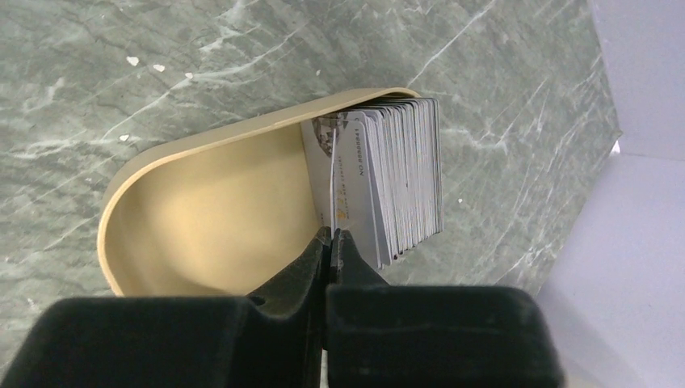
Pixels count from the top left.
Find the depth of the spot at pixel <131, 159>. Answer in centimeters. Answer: approximately 16.7 cm
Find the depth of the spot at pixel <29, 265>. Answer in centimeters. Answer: approximately 15.5 cm
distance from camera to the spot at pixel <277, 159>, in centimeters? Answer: approximately 20.7 cm
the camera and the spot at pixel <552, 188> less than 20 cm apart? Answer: no
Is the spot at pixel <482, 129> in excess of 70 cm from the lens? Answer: no
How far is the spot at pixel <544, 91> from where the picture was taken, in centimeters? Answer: approximately 37.2 cm
